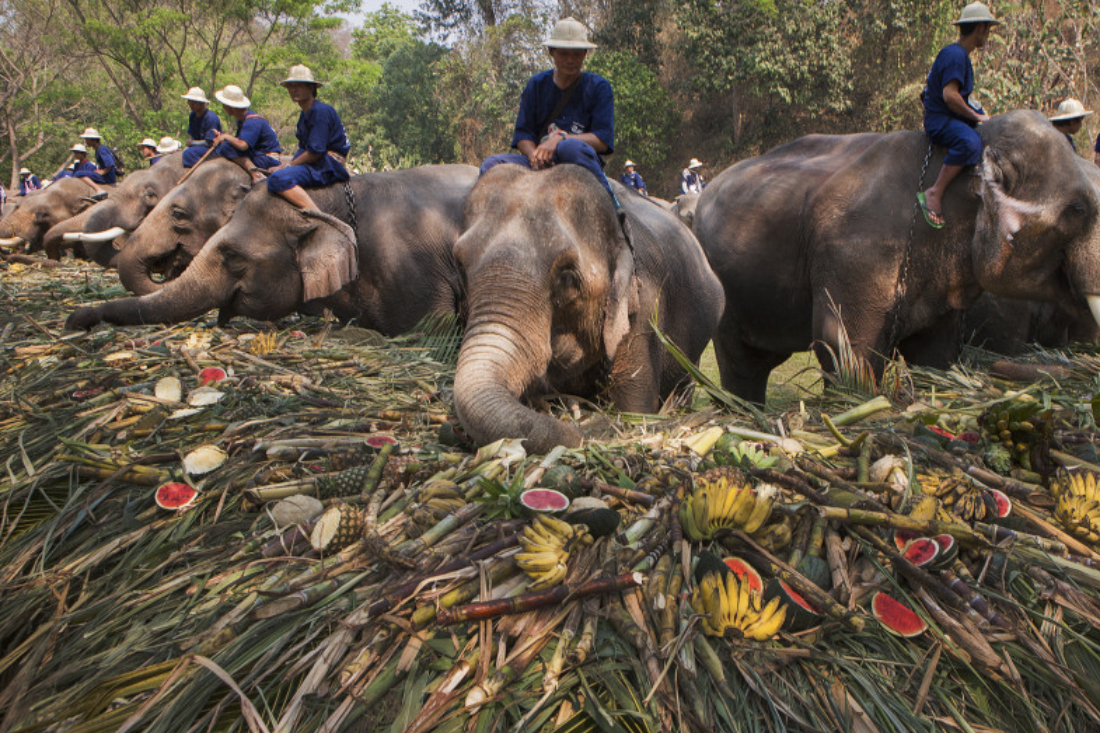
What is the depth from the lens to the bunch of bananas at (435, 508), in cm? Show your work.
Opposite edges: (405, 527), (459, 489)
Physical size across the view ≈ 17.7 cm
Apparent size = √((459 - 405)² + (527 - 489)²) = 66 px
Focal length ≈ 760 px
Depth = focal length · physical size / apparent size = 760 · 17.7 / 66 = 203.8 cm
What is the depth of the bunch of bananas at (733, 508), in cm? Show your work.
Opposite edges: (680, 504), (773, 503)
Physical size across the view ≈ 22.7 cm
Apparent size = √((773 - 680)² + (504 - 503)²) = 93 px
Depth = focal length · physical size / apparent size = 760 · 22.7 / 93 = 185.5 cm
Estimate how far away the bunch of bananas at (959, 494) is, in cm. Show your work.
Opposite edges: (912, 503), (997, 510)
Physical size across the view ≈ 22.5 cm
Apparent size = √((997 - 912)² + (510 - 503)²) = 85 px
Depth = focal length · physical size / apparent size = 760 · 22.5 / 85 = 201.2 cm
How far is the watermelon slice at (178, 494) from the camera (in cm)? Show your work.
Opposite edges: (154, 495), (197, 495)
Physical size across the view ≈ 12.4 cm
Apparent size = 197 - 154 = 43 px
Depth = focal length · physical size / apparent size = 760 · 12.4 / 43 = 219.2 cm
